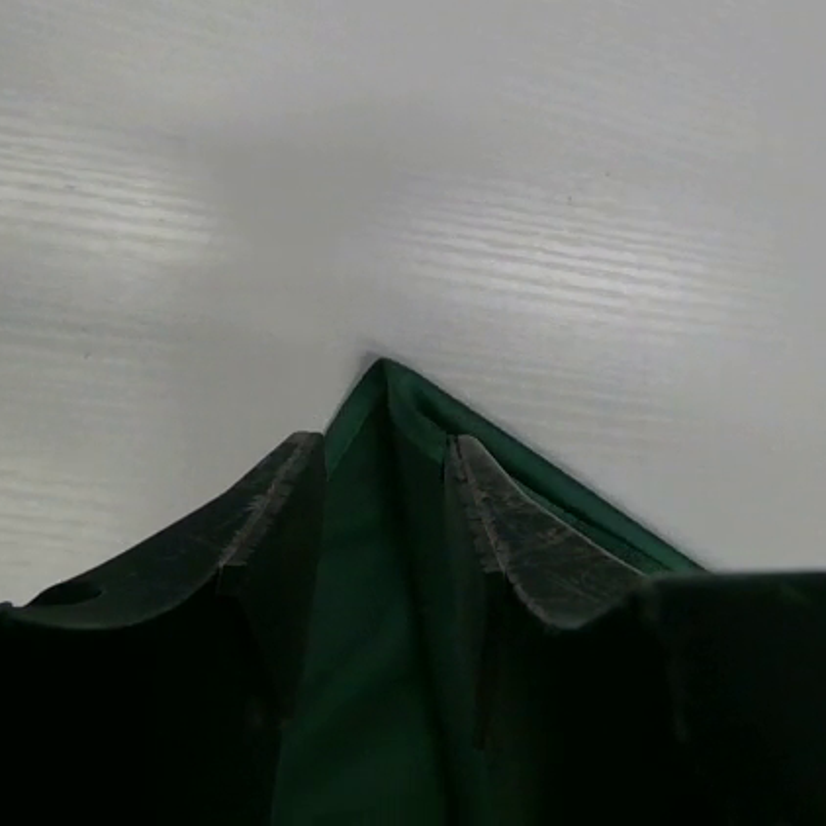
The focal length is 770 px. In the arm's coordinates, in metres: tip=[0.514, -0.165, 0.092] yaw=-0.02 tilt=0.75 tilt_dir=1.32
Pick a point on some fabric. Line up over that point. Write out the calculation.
Fabric: pixel (378, 746)
Spot straight below the gripper: (338, 381)
Gap right in the picture: about 0.008 m
Gap up in the picture: about -0.115 m
Picture right, in the arm's axes = (cos(yaw), sin(yaw)) = (cos(-0.02), sin(-0.02)) = (1.000, -0.020)
Picture up, in the arm's axes = (-sin(yaw), cos(yaw)) = (0.020, 1.000)
Move = gap right * picture right + gap up * picture up = 0.008 * (1.000, -0.020) + (-0.115) * (0.020, 1.000) = (0.006, -0.115) m
Target = tip + move = (0.514, -0.165) + (0.006, -0.115) = (0.520, -0.280) m
Distance to move = sqrt(0.006^2 + (-0.115)^2) = 0.115 m
Already lined up (within 0.02 m)? 0.115 >= 0.02, so no
